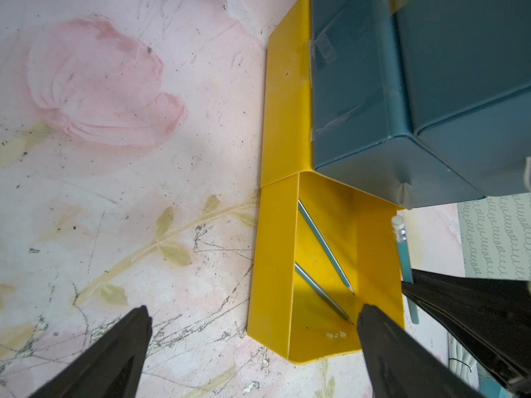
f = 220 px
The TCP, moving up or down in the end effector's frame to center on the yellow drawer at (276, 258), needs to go 4.9cm down.
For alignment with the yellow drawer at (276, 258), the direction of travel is right.
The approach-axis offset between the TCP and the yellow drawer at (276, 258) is 9.0cm.
